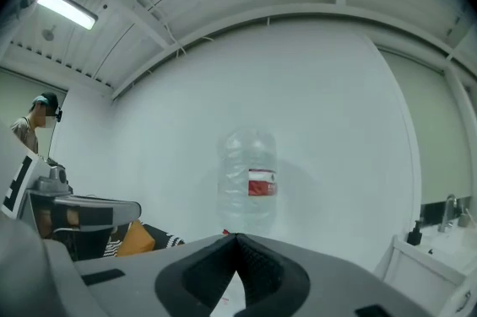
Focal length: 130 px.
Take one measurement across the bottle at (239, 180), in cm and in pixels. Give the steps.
Real size ≈ 23.9 cm
Opposite edges: (218, 180), (276, 181)
Apparent size = √((276 - 218)² + (181 - 180)²) = 58 px
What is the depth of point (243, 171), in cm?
47.5
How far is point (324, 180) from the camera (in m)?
0.598
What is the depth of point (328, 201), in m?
0.578
